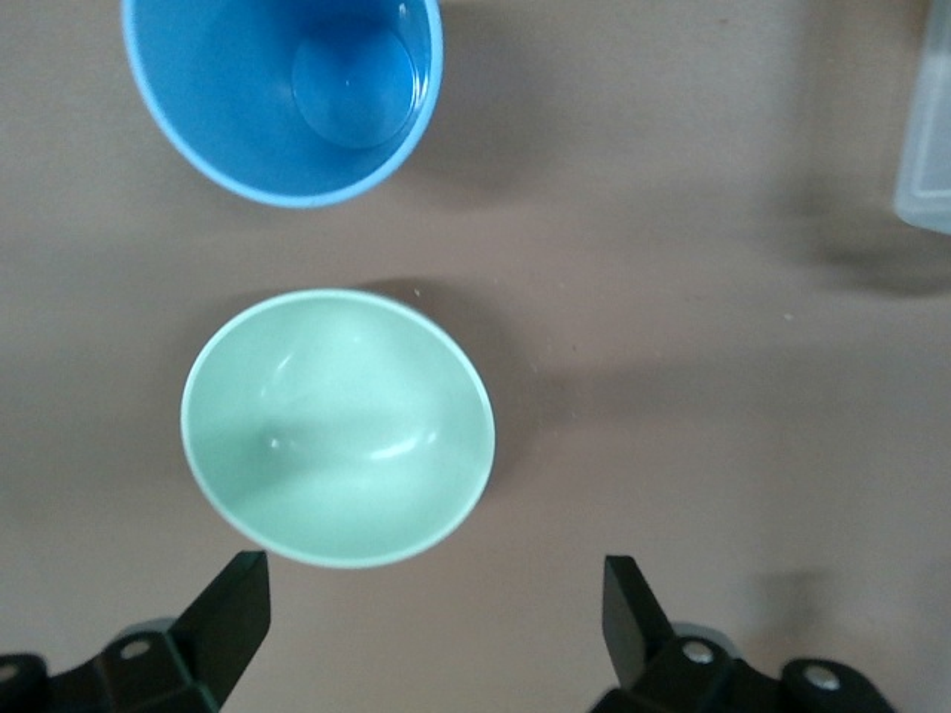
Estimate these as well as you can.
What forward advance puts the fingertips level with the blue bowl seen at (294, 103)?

The approach-axis offset between the TCP and the blue bowl seen at (294, 103) is 10.5 centimeters.

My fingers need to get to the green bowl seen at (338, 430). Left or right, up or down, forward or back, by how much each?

In gripper coordinates, the offset from the fingertips to the green bowl seen at (338, 430) is 6.2 centimeters left, 0.6 centimeters up and 14.0 centimeters forward.

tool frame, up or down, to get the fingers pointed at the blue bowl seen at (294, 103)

To aim directly at the blue bowl seen at (294, 103), the end effector must shift, in its own frame, up.

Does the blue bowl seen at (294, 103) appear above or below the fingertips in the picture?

In the picture, the blue bowl seen at (294, 103) is above the fingertips.

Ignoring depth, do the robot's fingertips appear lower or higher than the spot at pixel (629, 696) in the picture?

The robot's fingertips are higher in the picture.

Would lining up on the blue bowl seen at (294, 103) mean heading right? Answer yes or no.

No.

